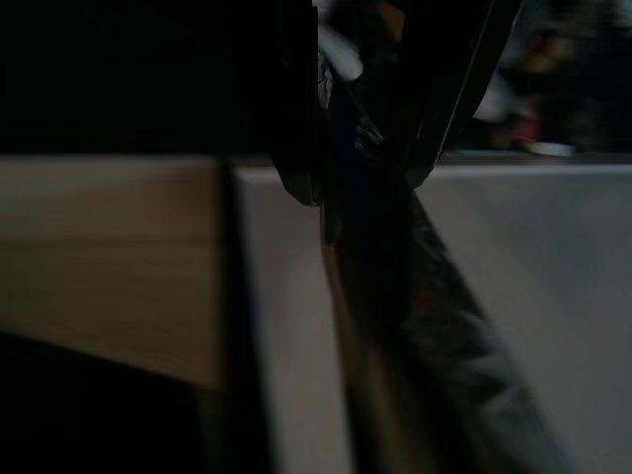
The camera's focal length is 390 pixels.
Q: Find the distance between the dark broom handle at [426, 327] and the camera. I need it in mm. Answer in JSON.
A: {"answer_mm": 68}
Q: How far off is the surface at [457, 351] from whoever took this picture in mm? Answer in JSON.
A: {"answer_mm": 64}
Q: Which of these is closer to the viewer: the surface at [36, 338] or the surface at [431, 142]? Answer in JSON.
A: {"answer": "surface at [431, 142]"}
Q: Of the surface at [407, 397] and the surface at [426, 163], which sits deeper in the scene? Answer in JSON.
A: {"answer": "surface at [426, 163]"}
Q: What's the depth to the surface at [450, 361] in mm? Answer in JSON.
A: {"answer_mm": 63}
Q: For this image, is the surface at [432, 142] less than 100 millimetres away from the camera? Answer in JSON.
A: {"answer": true}
